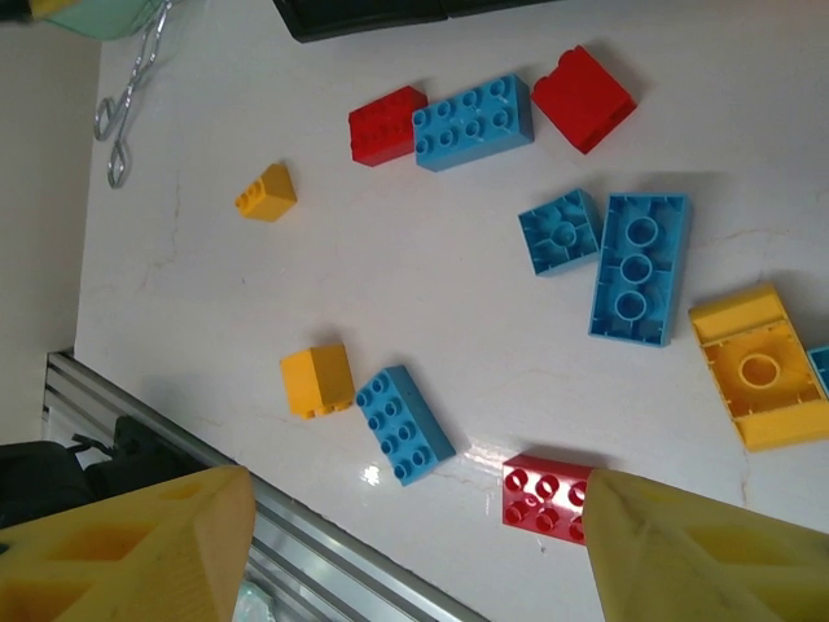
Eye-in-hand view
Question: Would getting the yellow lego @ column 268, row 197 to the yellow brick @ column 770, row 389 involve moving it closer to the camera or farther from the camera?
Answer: Closer.

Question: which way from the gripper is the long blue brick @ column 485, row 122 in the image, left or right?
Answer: Right.

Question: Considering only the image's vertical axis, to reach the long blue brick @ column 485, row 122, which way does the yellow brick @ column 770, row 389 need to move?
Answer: Up.

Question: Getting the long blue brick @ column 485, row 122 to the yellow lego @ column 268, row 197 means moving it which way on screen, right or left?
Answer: Left.

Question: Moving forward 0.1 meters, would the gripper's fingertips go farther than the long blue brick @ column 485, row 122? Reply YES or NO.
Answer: NO.

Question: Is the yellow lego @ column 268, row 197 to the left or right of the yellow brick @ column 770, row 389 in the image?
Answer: Left.

